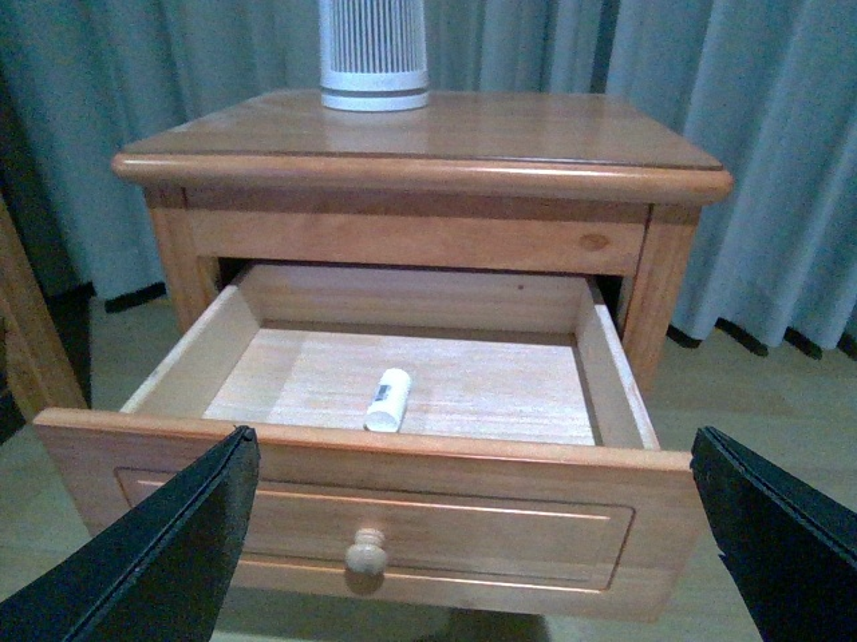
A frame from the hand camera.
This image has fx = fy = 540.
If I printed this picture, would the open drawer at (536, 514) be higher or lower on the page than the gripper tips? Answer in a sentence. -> The open drawer at (536, 514) is lower in the picture.
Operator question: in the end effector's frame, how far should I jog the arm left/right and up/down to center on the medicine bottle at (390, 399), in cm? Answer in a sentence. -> The in-plane displacement from the gripper axis to the medicine bottle at (390, 399) amounts to 4.0 centimetres left and 19.6 centimetres down.
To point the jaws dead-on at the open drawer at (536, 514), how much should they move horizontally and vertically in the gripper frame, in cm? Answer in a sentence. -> The sideways and vertical offset from the gripper's axis to the open drawer at (536, 514) is 5.2 centimetres right and 17.1 centimetres down.
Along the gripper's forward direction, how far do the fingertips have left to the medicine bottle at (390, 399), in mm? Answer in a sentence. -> The fingertips would come level with the medicine bottle at (390, 399) after a forward move of 268 millimetres.
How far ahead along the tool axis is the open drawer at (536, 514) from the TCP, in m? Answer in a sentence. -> The forward offset of the open drawer at (536, 514) from the gripper's fingertips along the gripper's pointing direction is 0.131 metres.
